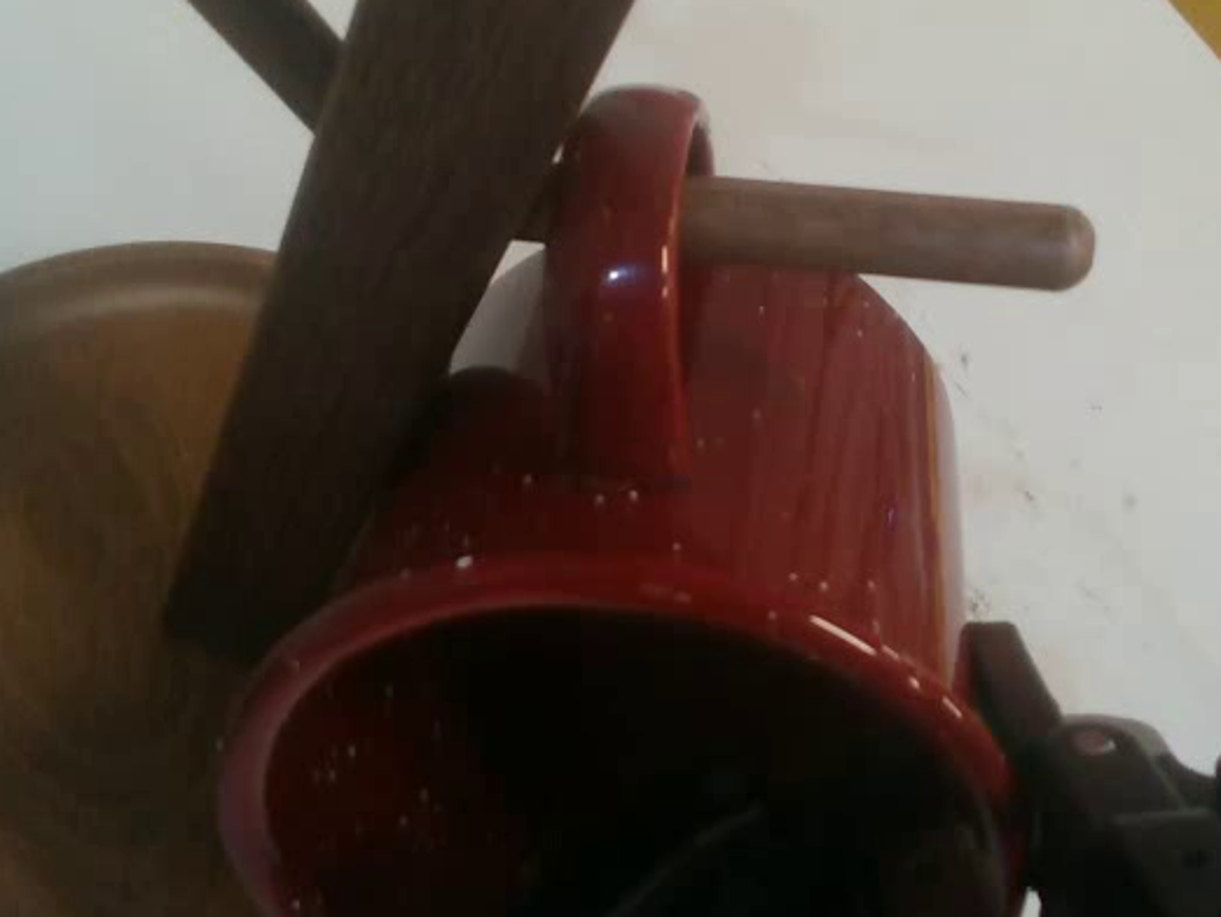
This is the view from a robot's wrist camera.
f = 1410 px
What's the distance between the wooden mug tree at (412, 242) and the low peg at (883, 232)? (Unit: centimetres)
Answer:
5.3
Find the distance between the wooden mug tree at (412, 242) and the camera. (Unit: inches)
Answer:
6.2
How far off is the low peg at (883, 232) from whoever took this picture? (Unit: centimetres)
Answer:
16.1
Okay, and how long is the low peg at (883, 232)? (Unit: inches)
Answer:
1.8
